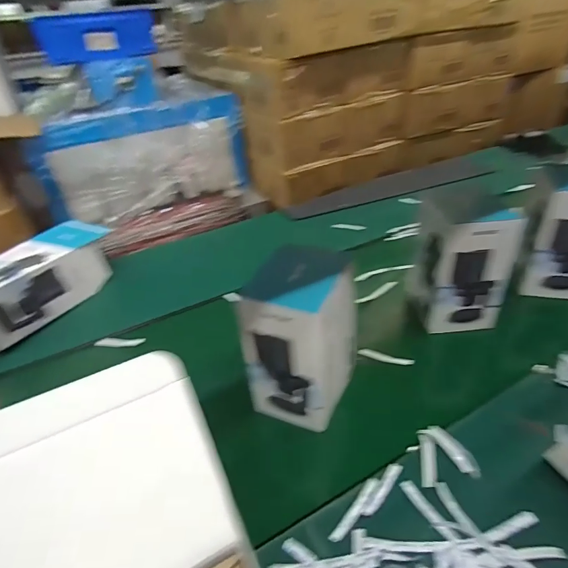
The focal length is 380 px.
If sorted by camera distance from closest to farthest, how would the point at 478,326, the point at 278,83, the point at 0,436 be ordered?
the point at 0,436 < the point at 478,326 < the point at 278,83

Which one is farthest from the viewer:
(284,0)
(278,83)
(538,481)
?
(278,83)

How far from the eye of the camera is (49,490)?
0.229 meters

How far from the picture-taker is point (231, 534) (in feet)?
0.802

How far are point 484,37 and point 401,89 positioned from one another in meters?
0.327

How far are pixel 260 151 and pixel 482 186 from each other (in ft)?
2.857

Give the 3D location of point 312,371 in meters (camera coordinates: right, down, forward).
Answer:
(0.039, 0.119, 0.518)

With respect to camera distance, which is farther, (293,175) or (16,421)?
(293,175)

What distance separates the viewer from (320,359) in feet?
1.665

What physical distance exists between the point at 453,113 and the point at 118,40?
1.253m

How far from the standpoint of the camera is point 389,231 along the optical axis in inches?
42.17

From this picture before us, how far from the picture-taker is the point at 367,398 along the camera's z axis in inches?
31.33

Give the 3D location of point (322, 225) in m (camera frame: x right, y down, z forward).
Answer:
(0.116, -0.174, 1.143)

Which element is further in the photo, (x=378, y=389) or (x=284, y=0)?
(x=284, y=0)

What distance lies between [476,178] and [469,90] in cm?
42.8

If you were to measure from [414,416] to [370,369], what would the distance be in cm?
13.9

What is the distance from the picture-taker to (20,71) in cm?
215.4

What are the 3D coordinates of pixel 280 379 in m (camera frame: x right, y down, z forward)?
(-0.005, 0.138, 0.552)

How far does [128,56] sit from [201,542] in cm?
158.5

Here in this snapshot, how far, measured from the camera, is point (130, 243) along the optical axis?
1375mm

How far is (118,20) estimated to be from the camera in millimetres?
1319

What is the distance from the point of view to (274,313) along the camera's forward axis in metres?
0.472

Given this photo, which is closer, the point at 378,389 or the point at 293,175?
the point at 378,389
